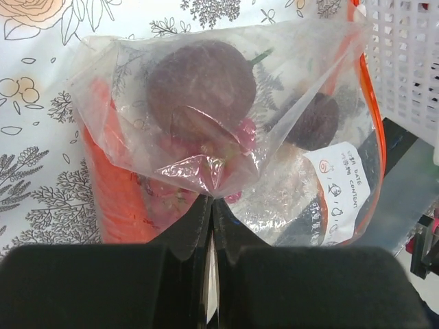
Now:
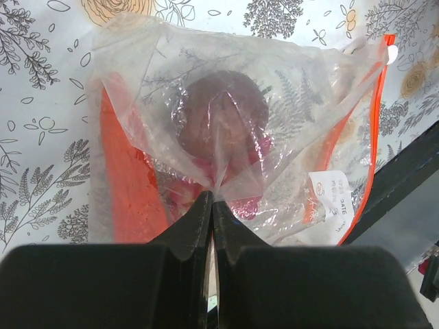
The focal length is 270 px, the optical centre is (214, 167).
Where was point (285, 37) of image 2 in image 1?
[231, 19]
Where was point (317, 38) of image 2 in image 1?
[267, 18]
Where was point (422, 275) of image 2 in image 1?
[410, 254]
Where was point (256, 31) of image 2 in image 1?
[197, 14]
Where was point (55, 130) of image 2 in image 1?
out of view
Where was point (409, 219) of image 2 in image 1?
[390, 201]
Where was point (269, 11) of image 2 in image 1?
out of view
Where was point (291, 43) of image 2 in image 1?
[238, 25]
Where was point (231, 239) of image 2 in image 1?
on the gripper
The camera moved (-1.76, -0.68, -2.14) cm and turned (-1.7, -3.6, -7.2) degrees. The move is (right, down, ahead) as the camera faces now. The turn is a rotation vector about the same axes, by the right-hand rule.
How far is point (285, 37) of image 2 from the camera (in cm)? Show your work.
In image 1: (231, 19)
Lens distortion: small
Without the rotation = (231, 19) rotated by (1.7, 3.6, 7.2) degrees = (268, 12)
Parallax in y = 12 - 37 = -25 px
Pixels from centre = 12 - 167 = -155 px
Depth = (focal length * move down - pixels from centre * move ahead) / parallax = (270 * (-0.68) - (-155) * (-2.14)) / (-25) = (-183.6 - 331.7) / (-25) = -515.3 / (-25) = 20.6 cm
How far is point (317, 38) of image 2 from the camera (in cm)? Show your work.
In image 1: (267, 18)
Lens distortion: small
Without the rotation = (267, 18) rotated by (1.7, 3.6, 7.2) degrees = (305, 14)
Parallax in y = 14 - 38 = -24 px
Pixels from centre = 14 - 167 = -153 px
Depth = (focal length * move down - pixels from centre * move ahead) / parallax = (270 * (-0.68) - (-153) * (-2.14)) / (-24) = (-183.6 - 327.42) / (-24) = -511.02 / (-24) = 21.3 cm
